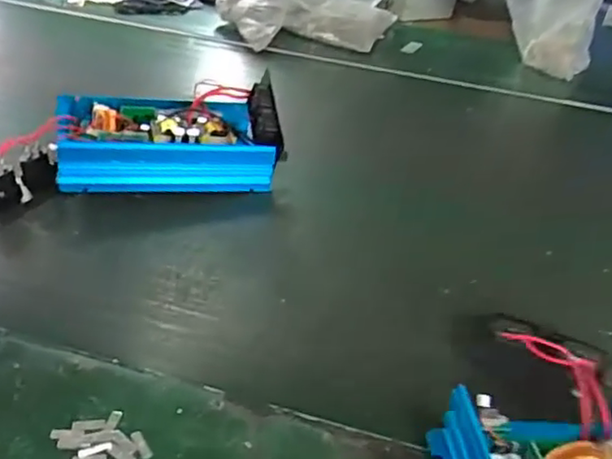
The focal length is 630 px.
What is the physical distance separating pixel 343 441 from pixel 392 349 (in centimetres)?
16.2

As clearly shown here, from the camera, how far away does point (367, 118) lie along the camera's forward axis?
1.37 m

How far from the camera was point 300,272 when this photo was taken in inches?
28.21

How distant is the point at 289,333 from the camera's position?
69.9 centimetres

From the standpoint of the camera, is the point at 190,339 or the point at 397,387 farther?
the point at 190,339

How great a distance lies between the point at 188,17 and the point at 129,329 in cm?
72.8

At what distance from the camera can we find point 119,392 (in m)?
0.52

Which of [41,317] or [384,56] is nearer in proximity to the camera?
[41,317]

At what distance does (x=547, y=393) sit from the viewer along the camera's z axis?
0.53 meters

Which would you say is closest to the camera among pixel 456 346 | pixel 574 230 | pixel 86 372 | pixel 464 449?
pixel 464 449

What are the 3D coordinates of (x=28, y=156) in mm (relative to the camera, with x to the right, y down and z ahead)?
(-344, -90, 763)

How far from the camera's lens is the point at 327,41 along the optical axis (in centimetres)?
116.3

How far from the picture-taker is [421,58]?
4.114ft

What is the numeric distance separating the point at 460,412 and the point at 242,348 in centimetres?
29.1

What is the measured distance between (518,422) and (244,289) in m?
0.32

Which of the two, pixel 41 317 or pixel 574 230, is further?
pixel 574 230

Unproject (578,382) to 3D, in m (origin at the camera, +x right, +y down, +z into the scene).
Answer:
(0.216, 0.122, 0.506)

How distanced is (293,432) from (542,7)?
2.880 feet

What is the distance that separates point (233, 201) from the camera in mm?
776

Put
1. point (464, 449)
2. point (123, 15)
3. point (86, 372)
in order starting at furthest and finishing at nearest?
1. point (123, 15)
2. point (86, 372)
3. point (464, 449)

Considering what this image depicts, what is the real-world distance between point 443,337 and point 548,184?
0.98 metres

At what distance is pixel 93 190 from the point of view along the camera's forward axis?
734 mm

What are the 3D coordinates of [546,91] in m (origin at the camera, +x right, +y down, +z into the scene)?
(0.423, -0.242, 1.142)
